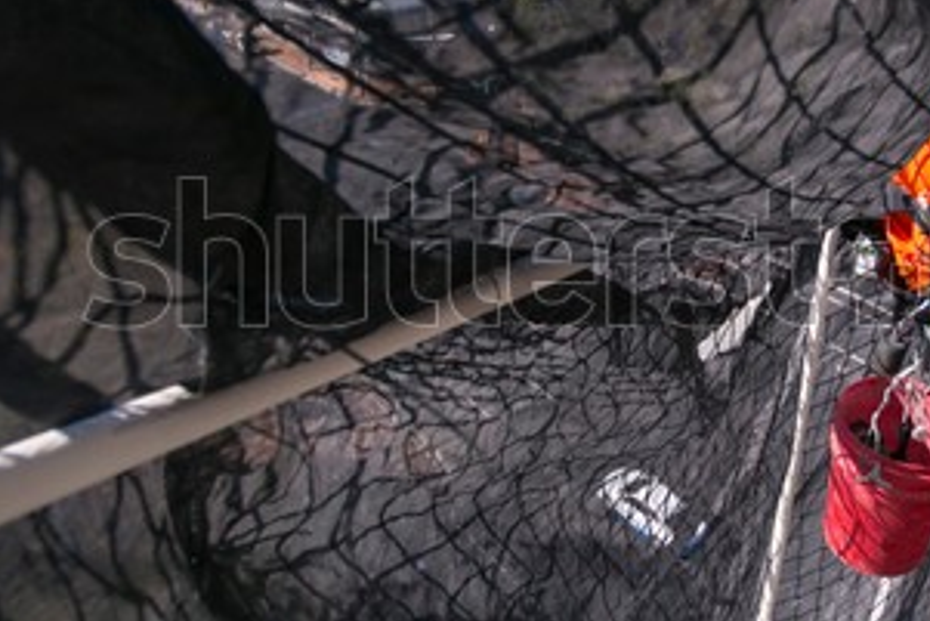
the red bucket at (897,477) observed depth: 4.9 ft.
